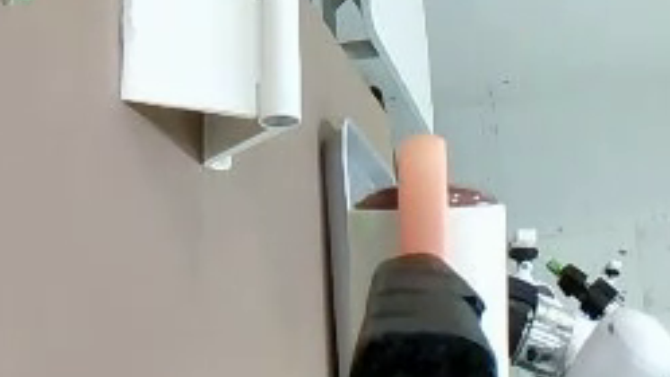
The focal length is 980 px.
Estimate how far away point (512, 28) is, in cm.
392.5
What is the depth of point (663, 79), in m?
4.162
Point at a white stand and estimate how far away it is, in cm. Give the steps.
Location: (205, 25)
Opposite edges: (122, 57), (300, 57)
Size in the image = 300 - 122 = 178 px
Physical size ≈ 10.9 cm
Depth = focal length × physical size / size in the image = 980 × 10.9 / 178 = 60.0 cm
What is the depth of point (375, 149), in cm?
130.7
